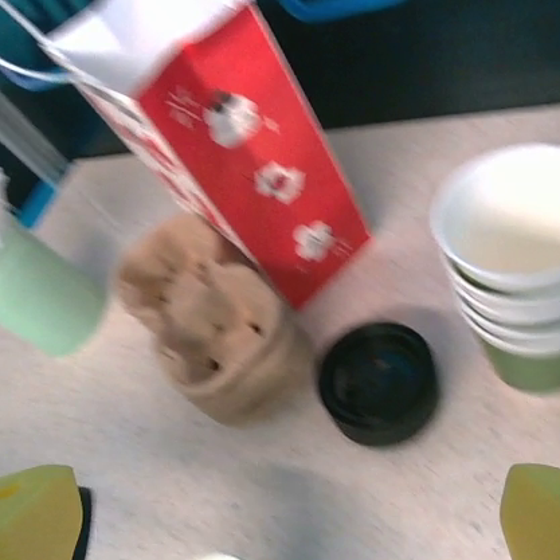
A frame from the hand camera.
The width across the round black plastic lid works out to 8.4 cm.
Depth comparison of the pale green cup at pixel <27, 289> and the paper bag: the farther is the pale green cup.
Relative to the camera, the round black plastic lid sits at a depth of 39.7 cm.
In this image, the depth of the top cup at pixel <528, 215> is roughly 29.0 cm.
